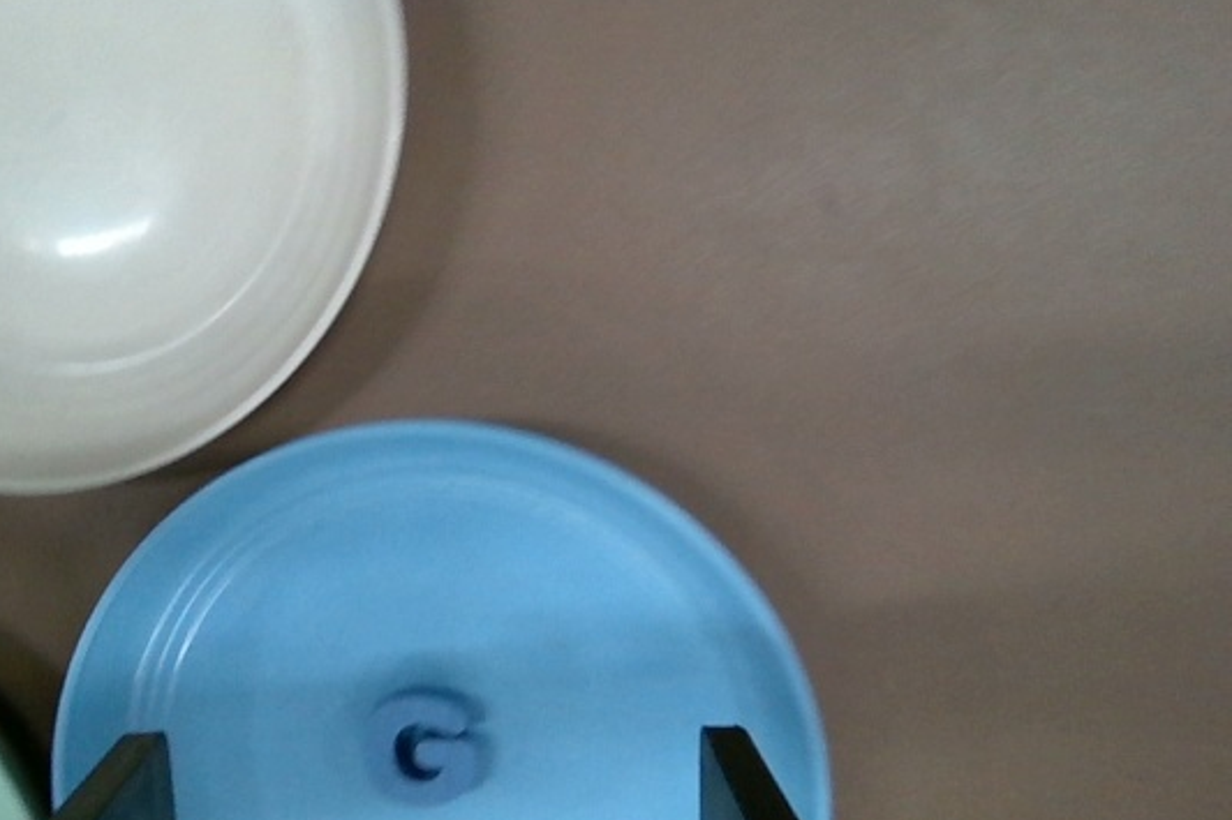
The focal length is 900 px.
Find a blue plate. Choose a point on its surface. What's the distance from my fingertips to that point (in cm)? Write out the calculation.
Where the fingertips would meet: at (438, 740), depth ~ 16.4 cm
Blue plate: at (433, 654), depth ~ 23.6 cm
Forward = object depth - fingertip depth = 23.6 - 16.4 = 7.2 cm
Right of the fingertips ~ -0.6 cm
Down from the fingertips ~ 0.4 cm
Straight-line distance = sqrt(forward**2 + right**2 + down**2) = sqrt(7.2**2 + (-0.6)**2 + 0.4**2) = 7.2 cm
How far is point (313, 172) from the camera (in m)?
0.227
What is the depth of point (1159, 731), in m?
0.235
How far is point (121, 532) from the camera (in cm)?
25.2
